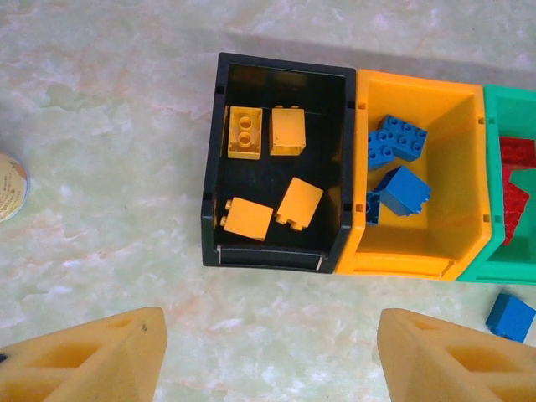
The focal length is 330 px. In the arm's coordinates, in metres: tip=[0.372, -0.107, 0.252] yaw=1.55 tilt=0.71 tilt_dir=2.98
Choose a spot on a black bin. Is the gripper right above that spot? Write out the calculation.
Black bin: at (268, 255)
Spot straight below the gripper: (243, 275)
Error right in the picture ~ 0.020 m
Error up in the picture ~ 0.019 m
Picture right, in the arm's axes = (cos(yaw), sin(yaw)) = (cos(1.55), sin(1.55)) = (0.021, 1.000)
Picture up, in the arm's axes = (-sin(yaw), cos(yaw)) = (-1.000, 0.021)
Move = error right * picture right + error up * picture up = 0.020 * (0.021, 1.000) + 0.019 * (-1.000, 0.021) = (-0.019, 0.020) m
New position = tip + move = (0.372, -0.107) + (-0.019, 0.020) = (0.353, -0.087) m
Length of the move = sqrt((-0.019)**2 + 0.020**2) = 0.028 m
Lined up (within 0.02 m)? 0.028 >= 0.02, so no
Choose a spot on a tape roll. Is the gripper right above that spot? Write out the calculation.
Tape roll: at (9, 187)
Spot straight below the gripper: (243, 275)
Error right in the picture ~ -0.212 m
Error up in the picture ~ 0.076 m
Picture right, in the arm's axes = (cos(yaw), sin(yaw)) = (cos(1.55), sin(1.55)) = (0.021, 1.000)
Picture up, in the arm's axes = (-sin(yaw), cos(yaw)) = (-1.000, 0.021)
Move = error right * picture right + error up * picture up = -0.212 * (0.021, 1.000) + 0.076 * (-1.000, 0.021) = (-0.080, -0.210) m
New position = tip + move = (0.372, -0.107) + (-0.080, -0.210) = (0.292, -0.317) m
Length of the move = sqrt((-0.080)**2 + (-0.210)**2) = 0.225 m
Lined up (within 0.02 m)? 0.225 >= 0.02, so no
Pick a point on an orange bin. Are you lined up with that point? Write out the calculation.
Orange bin: at (419, 79)
Spot straight below the gripper: (243, 275)
Error right in the picture ~ 0.148 m
Error up in the picture ~ 0.175 m
Picture right, in the arm's axes = (cos(yaw), sin(yaw)) = (cos(1.55), sin(1.55)) = (0.021, 1.000)
Picture up, in the arm's axes = (-sin(yaw), cos(yaw)) = (-1.000, 0.021)
Move = error right * picture right + error up * picture up = 0.148 * (0.021, 1.000) + 0.175 * (-1.000, 0.021) = (-0.172, 0.152) m
New position = tip + move = (0.372, -0.107) + (-0.172, 0.152) = (0.200, 0.045) m
Length of the move = sqrt((-0.172)**2 + 0.152**2) = 0.230 m
Lined up (within 0.02 m)? 0.230 >= 0.02, so no
